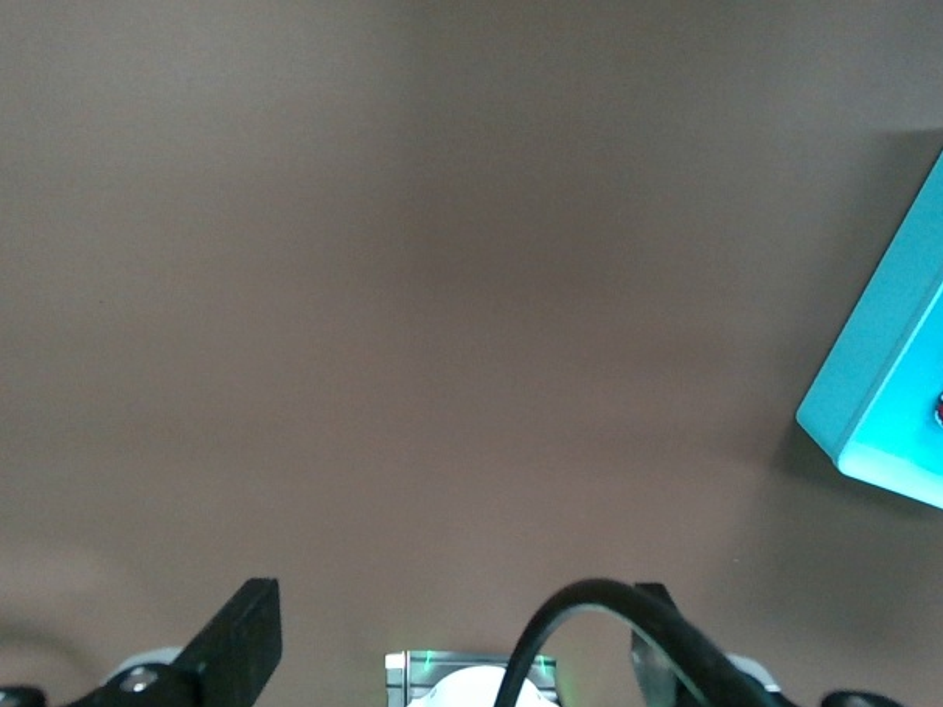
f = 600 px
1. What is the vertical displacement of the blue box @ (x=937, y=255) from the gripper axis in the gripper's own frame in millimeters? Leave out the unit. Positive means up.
114
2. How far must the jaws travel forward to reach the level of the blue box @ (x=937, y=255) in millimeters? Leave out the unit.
271
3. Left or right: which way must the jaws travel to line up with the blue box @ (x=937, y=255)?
right
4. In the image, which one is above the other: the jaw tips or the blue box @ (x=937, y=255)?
the blue box @ (x=937, y=255)
